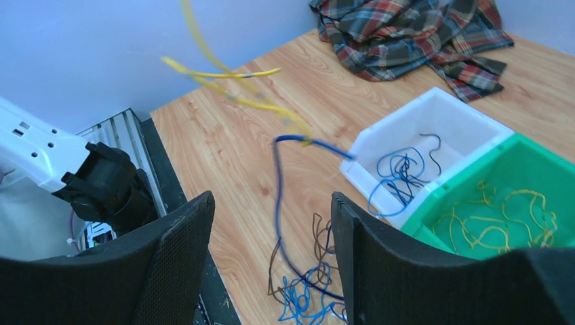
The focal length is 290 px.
Query: fingers to the green plastic bin at (506, 220) how far
(Unit: millimetres)
Result: 362 millimetres
Query: Would the hand remain short of the white plastic bin at (436, 114) following a 370 millimetres forward move along its axis? (Y/N)
Result: N
Query: Determine whether the white plastic bin at (436, 114) is positioned to the right of the gripper in the frame. (Y/N)
Result: Y
